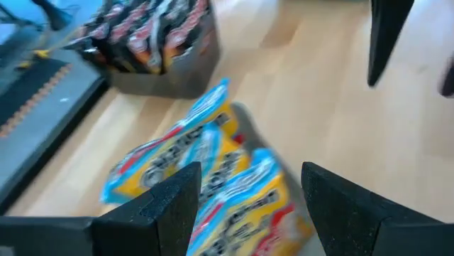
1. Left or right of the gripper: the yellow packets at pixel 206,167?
Left
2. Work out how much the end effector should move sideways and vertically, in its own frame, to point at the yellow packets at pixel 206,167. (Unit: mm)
30 mm left, 39 mm down
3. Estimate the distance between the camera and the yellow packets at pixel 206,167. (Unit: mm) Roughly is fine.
About 192 mm
